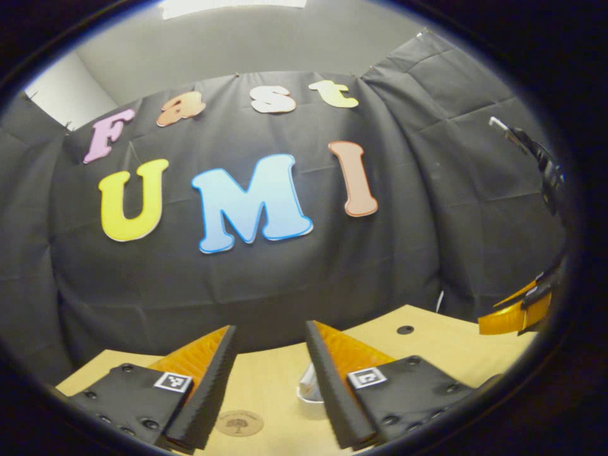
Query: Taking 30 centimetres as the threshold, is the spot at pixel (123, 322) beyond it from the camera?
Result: Yes
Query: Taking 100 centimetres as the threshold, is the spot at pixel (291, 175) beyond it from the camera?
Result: No
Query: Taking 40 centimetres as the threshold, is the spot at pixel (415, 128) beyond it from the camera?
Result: Yes
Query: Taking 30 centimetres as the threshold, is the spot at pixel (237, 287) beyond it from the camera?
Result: Yes
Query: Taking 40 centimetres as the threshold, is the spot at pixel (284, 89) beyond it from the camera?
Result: Yes
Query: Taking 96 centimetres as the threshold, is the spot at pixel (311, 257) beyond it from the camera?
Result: No
